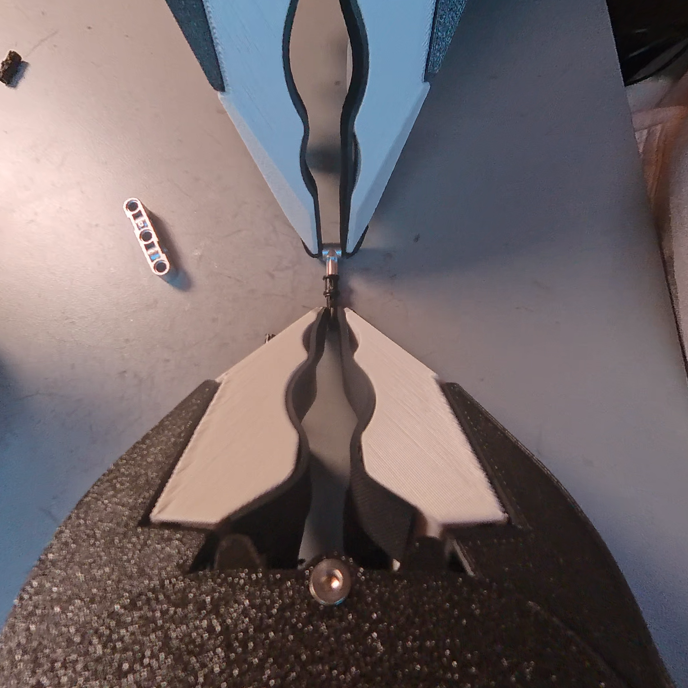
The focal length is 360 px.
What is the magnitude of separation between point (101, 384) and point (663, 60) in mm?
390

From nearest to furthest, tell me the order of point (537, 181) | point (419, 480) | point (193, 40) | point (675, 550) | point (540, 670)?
point (540, 670)
point (419, 480)
point (193, 40)
point (675, 550)
point (537, 181)

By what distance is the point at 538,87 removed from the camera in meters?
0.178

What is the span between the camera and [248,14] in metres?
0.100

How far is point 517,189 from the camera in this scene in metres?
0.168

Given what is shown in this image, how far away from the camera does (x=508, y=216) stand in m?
0.165

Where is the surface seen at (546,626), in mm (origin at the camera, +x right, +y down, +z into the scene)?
(26, 37, 47)

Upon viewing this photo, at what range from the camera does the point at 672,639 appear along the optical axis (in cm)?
13.0

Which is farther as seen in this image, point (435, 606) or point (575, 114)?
point (575, 114)

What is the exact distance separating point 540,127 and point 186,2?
0.154 meters

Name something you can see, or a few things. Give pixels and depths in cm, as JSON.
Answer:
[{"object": "grey table", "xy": [513, 246], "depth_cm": 16.2}, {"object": "thin black pin", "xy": [329, 288], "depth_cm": 15.2}]

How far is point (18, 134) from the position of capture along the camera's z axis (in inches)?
6.87

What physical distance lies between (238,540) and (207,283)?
124mm

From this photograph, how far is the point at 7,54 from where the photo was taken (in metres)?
0.183

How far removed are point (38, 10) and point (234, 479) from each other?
27.1 cm

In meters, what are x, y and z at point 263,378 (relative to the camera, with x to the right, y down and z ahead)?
(-0.022, 0.010, 0.097)

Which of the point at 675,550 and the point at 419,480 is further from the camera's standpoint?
the point at 675,550

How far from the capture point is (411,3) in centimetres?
10.3
